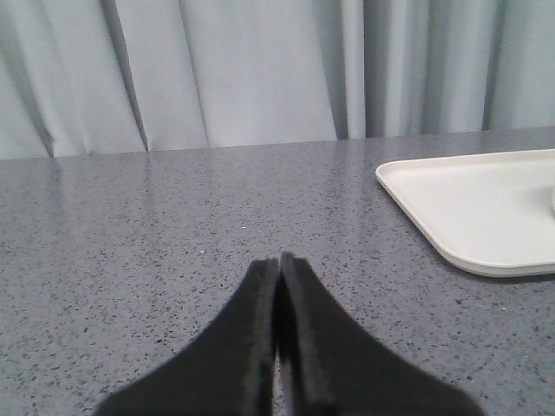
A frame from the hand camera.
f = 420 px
Depth to pixel column 100, row 78, please. Answer in millimeters.

550 mm

depth of pixel column 438, row 18 relative to pixel column 35, row 371, how much more
Answer in millimeters.

340 mm

At what distance from the camera does pixel column 461, row 320 appear? Answer in millimeters.

237 mm

does pixel column 247, row 349 exceed 100 mm in distance from the camera
True or false?

false

Estimate the true distance between pixel column 247, row 349 and pixel column 290, row 292. Answer in millimeters.

26 mm

Is pixel column 290, row 292 nearer the camera than pixel column 48, row 350, or is it the reverse?

pixel column 290, row 292

